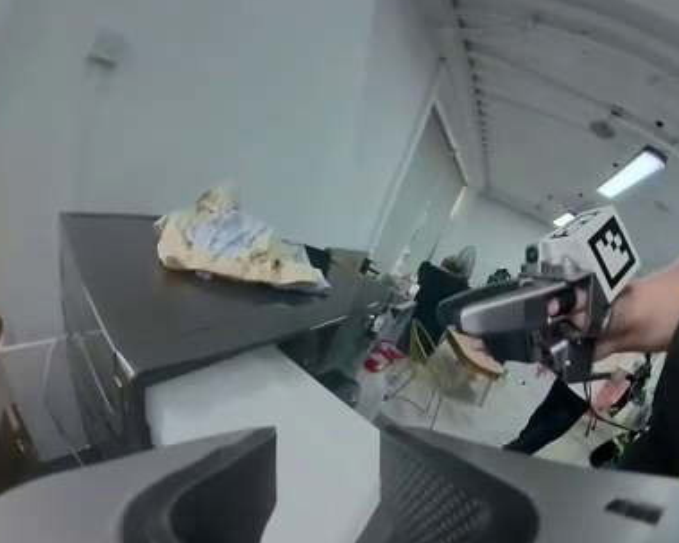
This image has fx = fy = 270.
At what distance from the camera does the spot at pixel column 201, row 413 appear? Answer: 20.8 centimetres
Depth comparison between the drawer @ column 233, row 398 and the spot at pixel column 294, row 223: which is farther? Answer: the spot at pixel column 294, row 223
What's the camera's distance to the spot at pixel column 289, row 330? Answer: 32.0 centimetres
Tell me how far into the scene the spot at pixel column 364, row 133 sits, measured from the camera. Answer: 155.9 centimetres
is the spot at pixel column 427, row 163 behind the spot at pixel column 488, row 183 depth-wise
Return a boolean. Answer: false
Let me check the distance from the spot at pixel column 289, row 330 to the spot at pixel column 364, row 133. Answer: 155.0 centimetres
I'd like to know the distance between the drawer @ column 233, row 398 and the spot at pixel column 488, row 183. Answer: 624.3 centimetres
How far apart are the spot at pixel column 201, row 413 and the spot at pixel column 312, row 456 in real space, point to point? Answer: 11.1 centimetres
